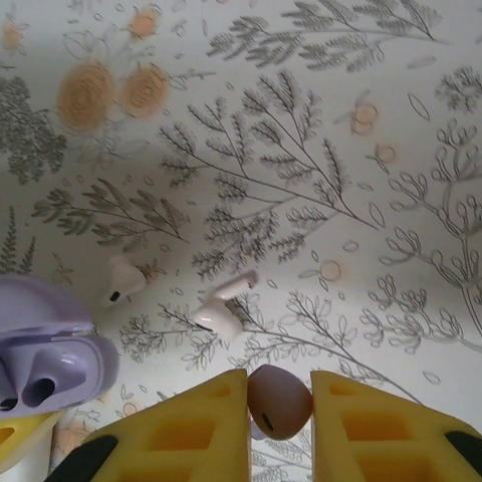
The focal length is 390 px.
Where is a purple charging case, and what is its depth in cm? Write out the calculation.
Location: (27, 366)
Opposite edges: (35, 278), (35, 413)
Size in pixels = 413 − 278 = 135 px
Actual size ≈ 3.9 cm
Depth = focal length × actual size / size in pixels = 390 × 3.9 / 135 = 11.3 cm
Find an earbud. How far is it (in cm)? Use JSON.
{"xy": [128, 280], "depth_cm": 19.5}
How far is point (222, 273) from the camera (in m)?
0.189
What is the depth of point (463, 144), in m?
0.155
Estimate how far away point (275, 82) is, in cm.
18.4
